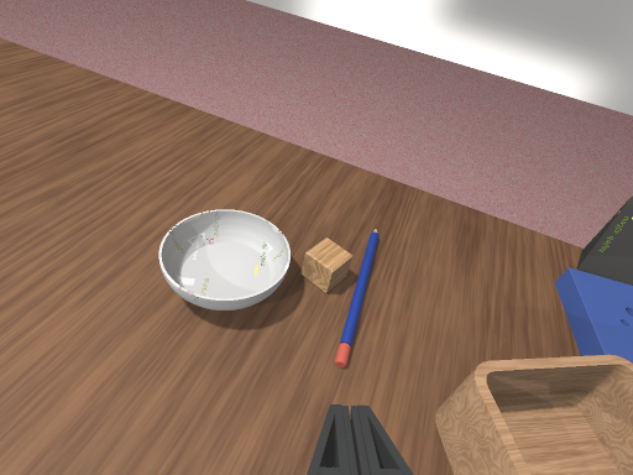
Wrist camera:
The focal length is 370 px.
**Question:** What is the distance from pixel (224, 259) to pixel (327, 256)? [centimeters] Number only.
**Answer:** 7.7

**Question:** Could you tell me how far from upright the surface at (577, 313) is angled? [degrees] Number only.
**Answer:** 0

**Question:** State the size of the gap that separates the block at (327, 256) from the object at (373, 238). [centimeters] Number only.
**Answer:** 0.9

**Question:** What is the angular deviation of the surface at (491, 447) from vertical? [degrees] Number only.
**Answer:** 0

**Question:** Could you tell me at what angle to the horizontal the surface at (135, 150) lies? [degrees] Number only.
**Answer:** 0

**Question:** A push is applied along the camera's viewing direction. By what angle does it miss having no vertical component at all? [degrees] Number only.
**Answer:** 41

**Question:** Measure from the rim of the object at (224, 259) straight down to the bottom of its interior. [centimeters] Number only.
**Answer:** 2.3

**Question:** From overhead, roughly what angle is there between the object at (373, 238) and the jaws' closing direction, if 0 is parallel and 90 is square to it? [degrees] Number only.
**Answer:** 75

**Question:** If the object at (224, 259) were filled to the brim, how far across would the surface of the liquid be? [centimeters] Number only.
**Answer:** 8.4

